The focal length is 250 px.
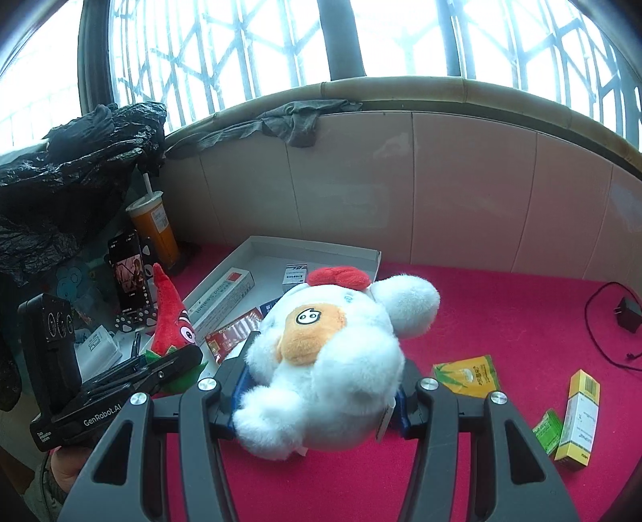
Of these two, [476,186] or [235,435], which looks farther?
[476,186]

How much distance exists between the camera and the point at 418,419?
6.4 centimetres

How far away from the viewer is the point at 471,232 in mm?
339

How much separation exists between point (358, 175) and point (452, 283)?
22.6cm

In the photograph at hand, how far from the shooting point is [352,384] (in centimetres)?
6.3

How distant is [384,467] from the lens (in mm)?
174

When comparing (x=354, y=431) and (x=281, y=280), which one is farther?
(x=281, y=280)

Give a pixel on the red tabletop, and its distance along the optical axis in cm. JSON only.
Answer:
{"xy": [502, 313], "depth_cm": 28.5}

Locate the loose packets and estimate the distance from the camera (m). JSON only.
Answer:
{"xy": [468, 376], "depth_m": 0.203}

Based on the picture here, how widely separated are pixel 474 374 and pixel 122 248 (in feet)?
1.78

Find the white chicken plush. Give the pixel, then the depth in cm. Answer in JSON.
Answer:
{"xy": [333, 361], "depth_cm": 6.6}

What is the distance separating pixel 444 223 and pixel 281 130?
294 mm

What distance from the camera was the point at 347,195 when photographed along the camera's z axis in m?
0.38

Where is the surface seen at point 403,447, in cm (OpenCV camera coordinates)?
(8.3, 17.0, 18.7)

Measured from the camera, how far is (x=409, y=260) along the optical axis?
0.41 metres

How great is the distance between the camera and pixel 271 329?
0.09 metres

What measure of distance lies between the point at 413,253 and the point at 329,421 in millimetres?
379

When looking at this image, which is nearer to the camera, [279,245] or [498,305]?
[498,305]

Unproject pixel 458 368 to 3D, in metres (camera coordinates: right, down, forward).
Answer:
(0.145, 0.098, 0.212)

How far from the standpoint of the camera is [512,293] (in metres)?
0.31
